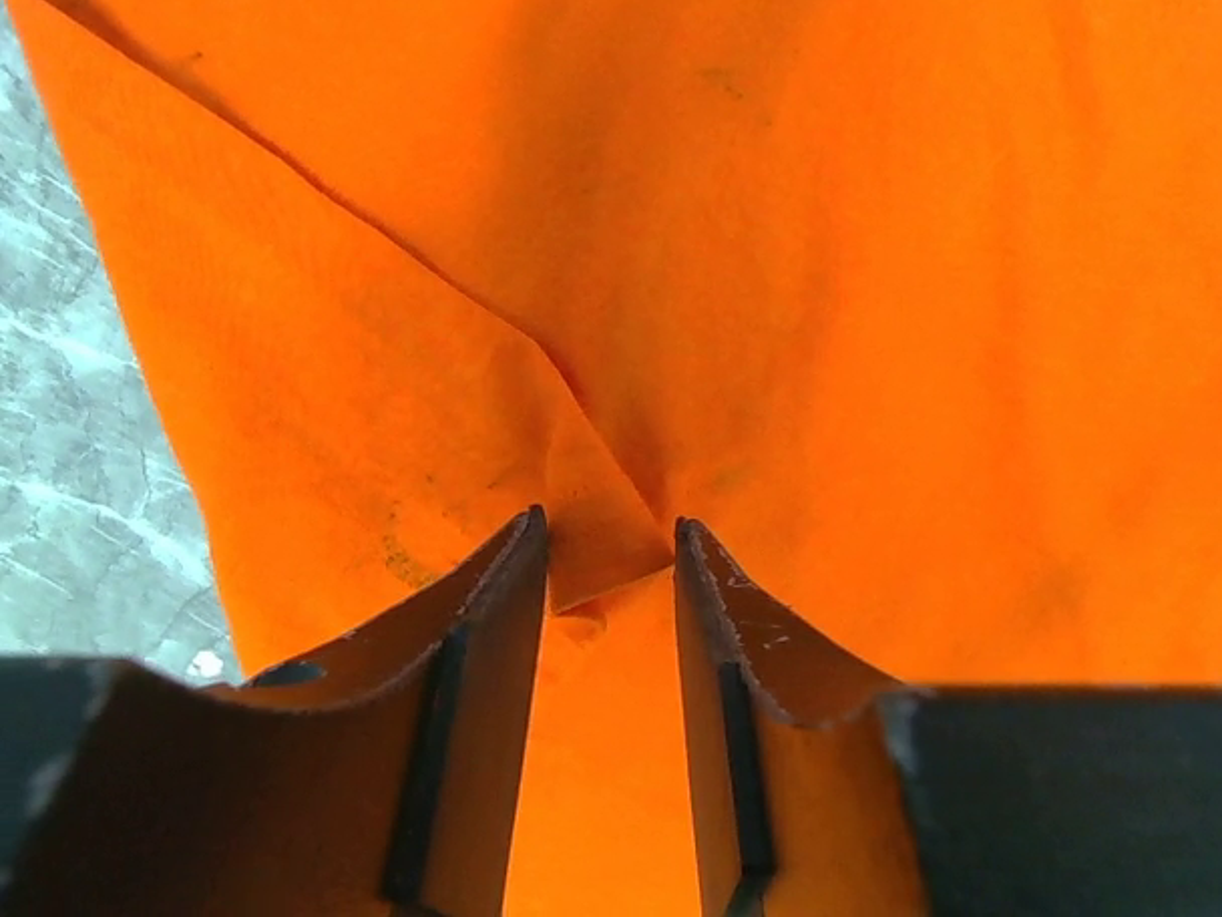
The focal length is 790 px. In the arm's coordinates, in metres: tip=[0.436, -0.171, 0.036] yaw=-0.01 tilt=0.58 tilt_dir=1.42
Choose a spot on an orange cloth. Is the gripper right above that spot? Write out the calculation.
Orange cloth: at (873, 264)
Going straight down, the gripper lands at: (606, 504)
Gap right in the image ≈ 0.054 m
Gap up in the image ≈ 0.049 m
Image right, in the arm's axes = (cos(yaw), sin(yaw)) = (cos(-0.01), sin(-0.01)) = (1.000, -0.010)
Image up, in the arm's axes = (-sin(yaw), cos(yaw)) = (0.010, 1.000)
Move = gap right · image right + gap up · image up = 0.054 · (1.000, -0.010) + 0.049 · (0.010, 1.000) = (0.054, 0.048) m
Target = tip + move = (0.436, -0.171) + (0.054, 0.048) = (0.490, -0.123) m
Length of the move = √(0.054² + 0.048²) = 0.072 m
Lined up (within 0.02 m)? 0.072 ≥ 0.02, so no
